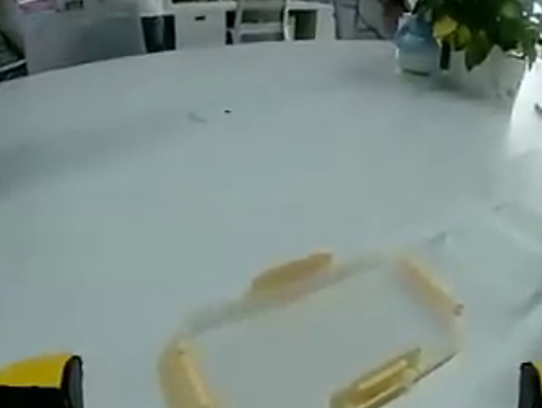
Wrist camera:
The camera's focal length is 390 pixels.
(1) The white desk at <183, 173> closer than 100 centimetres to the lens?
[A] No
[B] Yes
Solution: B
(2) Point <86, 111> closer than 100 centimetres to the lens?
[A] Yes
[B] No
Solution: A
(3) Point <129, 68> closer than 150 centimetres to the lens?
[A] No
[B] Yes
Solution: B
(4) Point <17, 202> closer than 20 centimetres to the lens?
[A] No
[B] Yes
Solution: A
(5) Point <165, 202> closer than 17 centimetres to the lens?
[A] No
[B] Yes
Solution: A
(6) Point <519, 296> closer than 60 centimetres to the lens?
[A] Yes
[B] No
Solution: A
